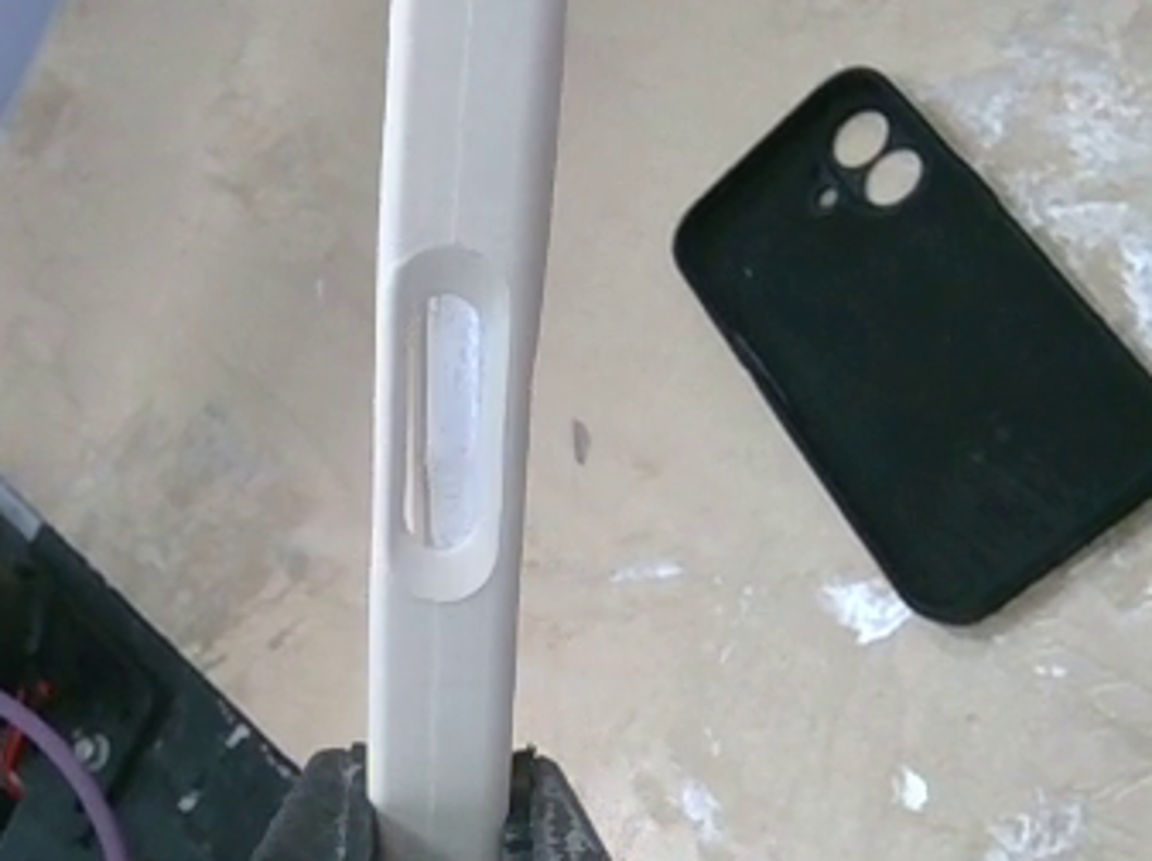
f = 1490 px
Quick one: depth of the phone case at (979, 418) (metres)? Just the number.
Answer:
0.364
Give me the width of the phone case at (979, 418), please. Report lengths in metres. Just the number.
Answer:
0.075
